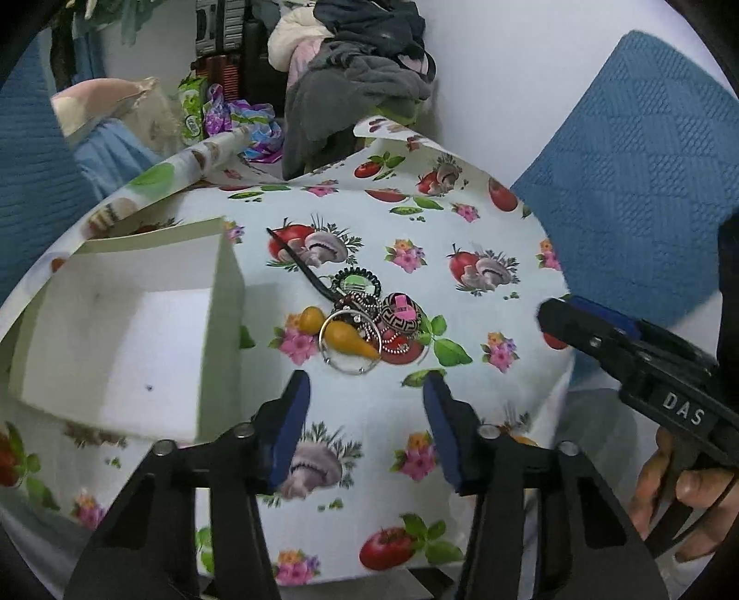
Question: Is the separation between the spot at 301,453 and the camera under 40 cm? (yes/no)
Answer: yes

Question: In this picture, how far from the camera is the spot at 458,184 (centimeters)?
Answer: about 49.5 cm

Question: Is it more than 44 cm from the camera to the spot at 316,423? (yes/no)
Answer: no

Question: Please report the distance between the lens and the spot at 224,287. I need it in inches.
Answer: about 8.3 in

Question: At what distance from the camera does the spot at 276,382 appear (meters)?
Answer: about 0.257 m

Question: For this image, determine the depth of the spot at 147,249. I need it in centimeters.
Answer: about 21.2 cm

